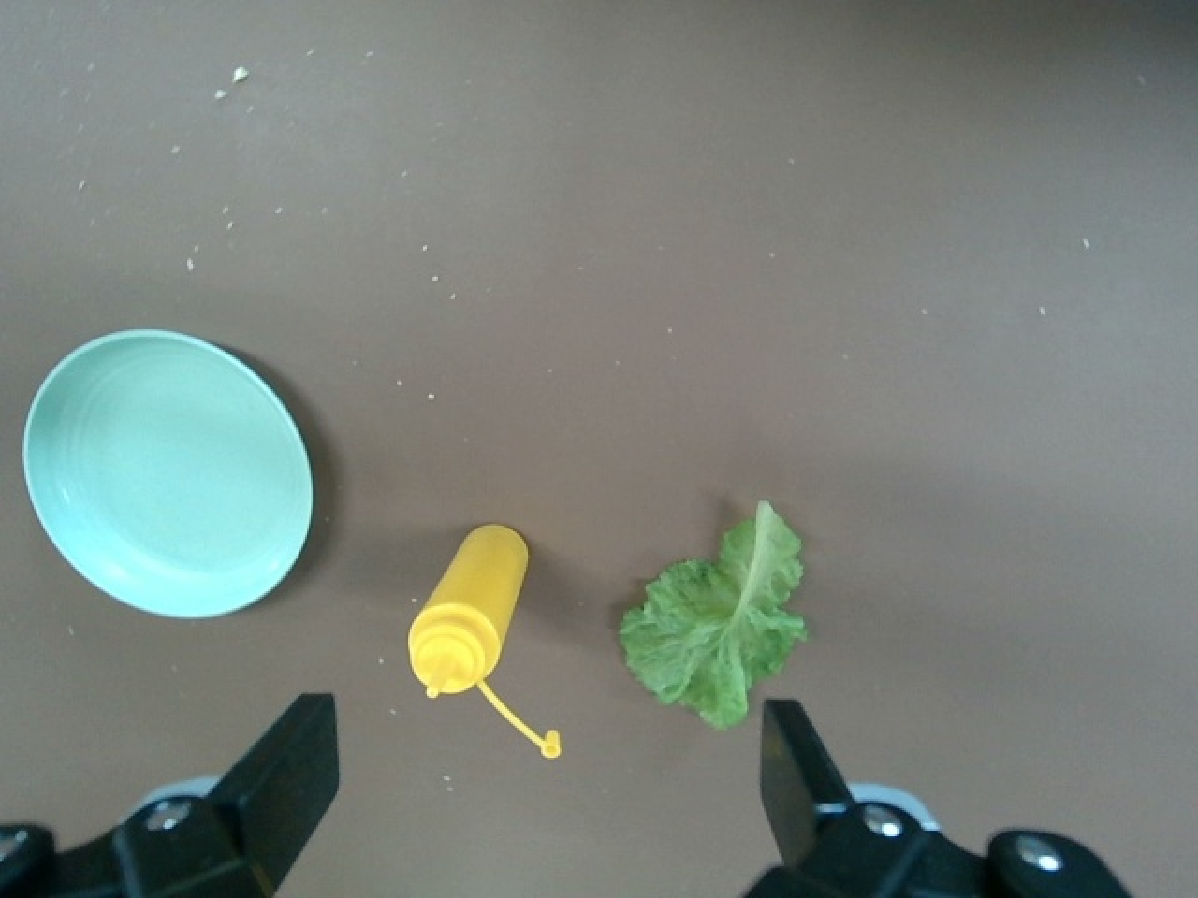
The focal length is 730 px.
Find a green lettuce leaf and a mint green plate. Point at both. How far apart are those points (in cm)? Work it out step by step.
Green lettuce leaf: pixel (714, 631), depth ≈ 48.7 cm
Mint green plate: pixel (169, 476), depth ≈ 50.1 cm
Offset across the image ≈ 39.1 cm
Depth offset = 50.1 − 48.7 = 1.4 cm
Straight-line distance = √(offset across the image² + depth offset²) = √(39.1² + 1.4²) = 39.1 cm
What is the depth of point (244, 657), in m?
0.54
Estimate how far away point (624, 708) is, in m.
0.53
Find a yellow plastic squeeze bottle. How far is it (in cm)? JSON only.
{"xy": [455, 637], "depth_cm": 35.6}
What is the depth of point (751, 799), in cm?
53.6
